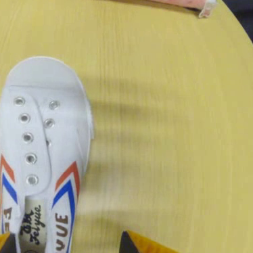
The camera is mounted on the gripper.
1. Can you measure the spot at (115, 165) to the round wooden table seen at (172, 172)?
~6.7 centimeters
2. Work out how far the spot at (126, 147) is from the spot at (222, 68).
~22.8 centimeters
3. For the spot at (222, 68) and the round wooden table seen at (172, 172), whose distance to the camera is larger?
the spot at (222, 68)
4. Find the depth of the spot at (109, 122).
~23.2 centimeters
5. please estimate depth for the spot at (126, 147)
~22.9 centimeters
